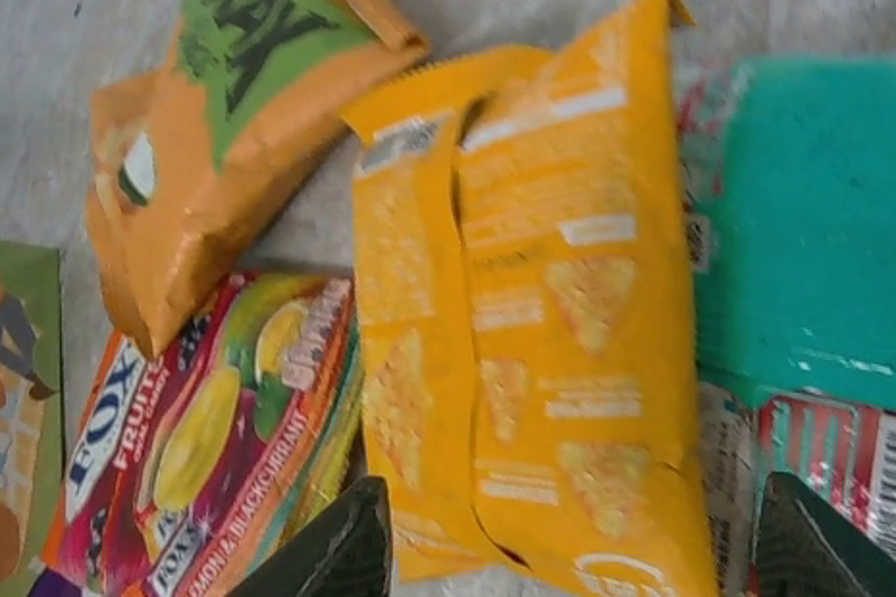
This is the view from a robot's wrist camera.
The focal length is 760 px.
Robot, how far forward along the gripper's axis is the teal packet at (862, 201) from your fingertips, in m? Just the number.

0.060

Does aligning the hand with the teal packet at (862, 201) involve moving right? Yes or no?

Yes

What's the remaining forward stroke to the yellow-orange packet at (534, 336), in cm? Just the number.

6.4

